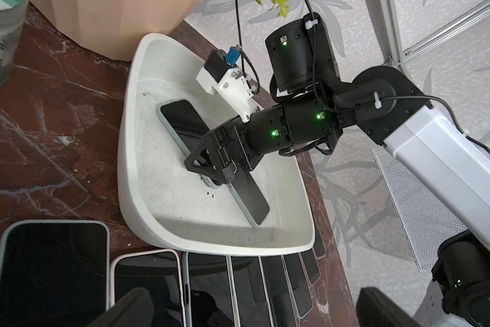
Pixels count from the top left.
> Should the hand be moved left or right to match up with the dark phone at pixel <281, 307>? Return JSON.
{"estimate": "right"}
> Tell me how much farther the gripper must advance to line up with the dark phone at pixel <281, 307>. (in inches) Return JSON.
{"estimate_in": 7}
